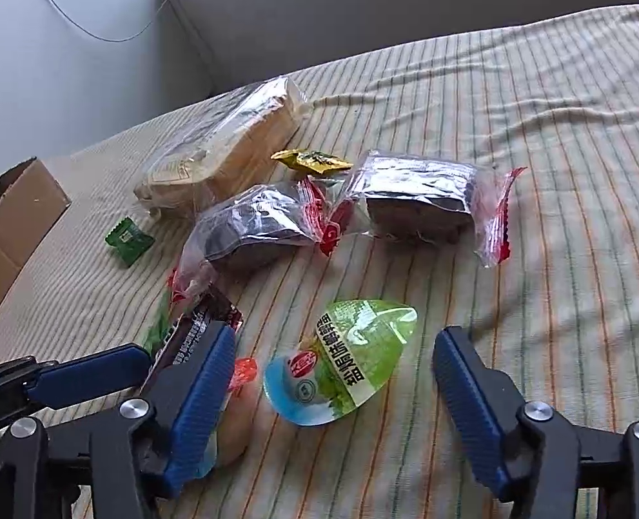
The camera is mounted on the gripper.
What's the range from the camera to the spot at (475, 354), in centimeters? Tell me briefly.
From where the picture was taken, the spot at (475, 354) is about 9.5 cm away.

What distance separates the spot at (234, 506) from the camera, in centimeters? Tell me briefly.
The distance between the lens and the spot at (234, 506) is 11.2 cm.

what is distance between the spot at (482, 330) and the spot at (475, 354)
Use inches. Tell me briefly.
The spot at (482, 330) and the spot at (475, 354) sit about 1.2 in from each other.

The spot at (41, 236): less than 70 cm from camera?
yes

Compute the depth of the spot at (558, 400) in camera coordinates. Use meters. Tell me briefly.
The distance from the camera to the spot at (558, 400) is 0.096 m.

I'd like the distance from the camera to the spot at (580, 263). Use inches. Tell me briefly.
Relative to the camera, the spot at (580, 263) sits at a depth of 4.7 in.

